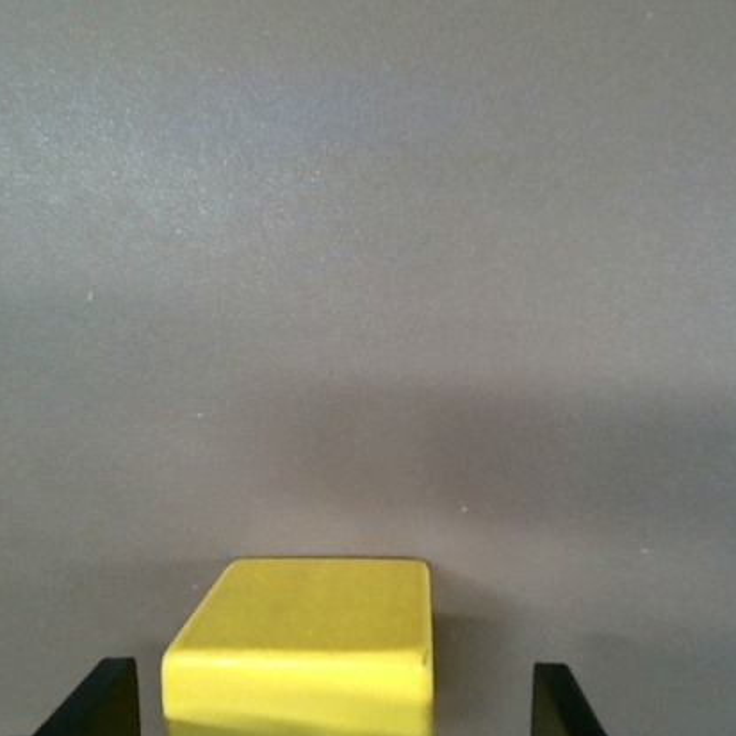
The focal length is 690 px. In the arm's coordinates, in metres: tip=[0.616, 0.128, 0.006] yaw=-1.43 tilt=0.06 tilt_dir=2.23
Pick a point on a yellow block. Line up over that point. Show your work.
Yellow block: at (298, 690)
Going straight down, the gripper lands at: (342, 681)
Error right in the picture ≈ -0.003 m
Error up in the picture ≈ 0.020 m
Picture right, in the arm's axes = (cos(yaw), sin(yaw)) = (cos(-1.43), sin(-1.43)) = (0.140, -0.990)
Picture up, in the arm's axes = (-sin(yaw), cos(yaw)) = (0.990, 0.140)
Move = error right × picture right + error up × picture up = -0.003 × (0.140, -0.990) + 0.020 × (0.990, 0.140) = (0.019, 0.006) m
Target = tip + move = (0.616, 0.128) + (0.019, 0.006) = (0.635, 0.134) m
Distance to move = √(0.019² + 0.006²) = 0.01992 m
Already lined up (within 0.02 m)? 0.01992 < 0.02, so yes
